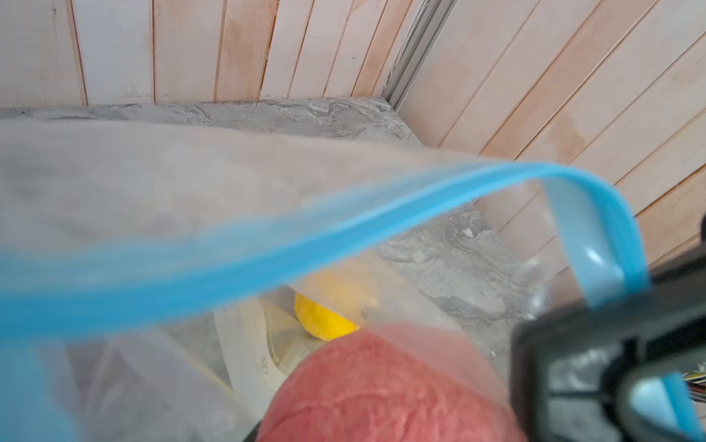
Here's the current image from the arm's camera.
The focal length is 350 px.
### Depth estimate for the surface at (409,71), please. (Unit: cm) No need to be exact.
63 centimeters

### Depth estimate for the surface at (269,422), please. (Unit: cm) No need to be exact.
7 centimeters

### Depth estimate for the surface at (214,105), please. (Unit: cm) No need to be exact.
48 centimeters

### Depth estimate for the surface at (220,51), please. (Unit: cm) No need to be exact.
45 centimeters

### Depth estimate for the surface at (29,32), please. (Unit: cm) No need to be exact.
34 centimeters

### Depth estimate for the surface at (439,416), please. (Unit: cm) No need to be exact.
7 centimeters

### Depth estimate for the surface at (243,5), please. (Unit: cm) No need to be exact.
42 centimeters

